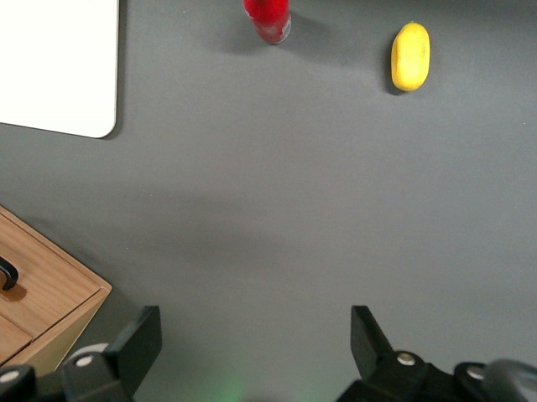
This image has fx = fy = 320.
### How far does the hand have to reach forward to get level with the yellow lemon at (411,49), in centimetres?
29.2 centimetres.

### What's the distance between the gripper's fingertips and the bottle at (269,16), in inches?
12.8 inches.

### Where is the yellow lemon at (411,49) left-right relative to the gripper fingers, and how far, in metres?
Right by 0.189 metres.

